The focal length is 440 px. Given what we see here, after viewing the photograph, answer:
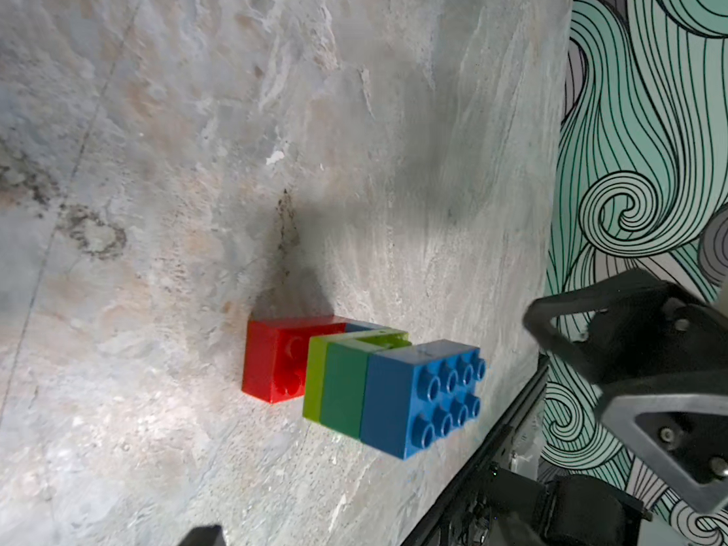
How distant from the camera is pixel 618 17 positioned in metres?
0.594

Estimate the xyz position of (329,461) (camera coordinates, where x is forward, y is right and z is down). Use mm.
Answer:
(256, -21, 105)

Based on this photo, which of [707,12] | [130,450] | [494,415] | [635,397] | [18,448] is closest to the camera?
[18,448]

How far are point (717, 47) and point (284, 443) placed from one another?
663mm

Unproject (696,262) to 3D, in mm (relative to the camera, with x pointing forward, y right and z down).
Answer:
(598, 445, -12)

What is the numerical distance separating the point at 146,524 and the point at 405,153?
23.1 cm

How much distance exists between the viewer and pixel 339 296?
24.7 centimetres

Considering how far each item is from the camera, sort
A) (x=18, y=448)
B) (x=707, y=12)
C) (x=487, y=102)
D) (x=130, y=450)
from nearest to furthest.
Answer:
1. (x=18, y=448)
2. (x=130, y=450)
3. (x=487, y=102)
4. (x=707, y=12)

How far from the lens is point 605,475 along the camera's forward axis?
27.62 inches

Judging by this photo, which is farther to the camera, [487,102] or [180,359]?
[487,102]

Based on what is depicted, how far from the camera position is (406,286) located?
0.306 meters

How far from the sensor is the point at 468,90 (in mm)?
349

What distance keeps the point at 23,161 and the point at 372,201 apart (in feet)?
0.563

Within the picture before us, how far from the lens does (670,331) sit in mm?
249

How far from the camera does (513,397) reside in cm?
56.9

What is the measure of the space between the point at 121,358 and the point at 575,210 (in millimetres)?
656

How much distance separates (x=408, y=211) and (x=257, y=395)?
157 millimetres

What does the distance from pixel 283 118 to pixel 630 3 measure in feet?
1.965

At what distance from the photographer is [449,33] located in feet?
1.031

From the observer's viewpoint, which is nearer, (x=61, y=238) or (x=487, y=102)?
(x=61, y=238)

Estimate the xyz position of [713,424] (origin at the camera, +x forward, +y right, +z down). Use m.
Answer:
(0.195, 0.155, 0.063)

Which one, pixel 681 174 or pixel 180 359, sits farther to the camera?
pixel 681 174

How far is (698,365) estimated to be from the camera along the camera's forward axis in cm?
22.8
